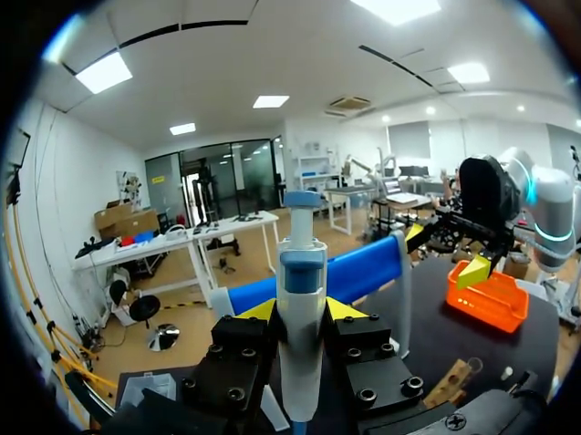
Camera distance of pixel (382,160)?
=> Approx. 280.7 cm.
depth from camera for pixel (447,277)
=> Approx. 49.9 cm.
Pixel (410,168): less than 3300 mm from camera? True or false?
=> False.
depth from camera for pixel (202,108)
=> Approx. 294.0 cm.
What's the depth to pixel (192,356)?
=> Approx. 105.6 cm.
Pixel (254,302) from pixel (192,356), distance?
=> Approx. 147.0 cm.
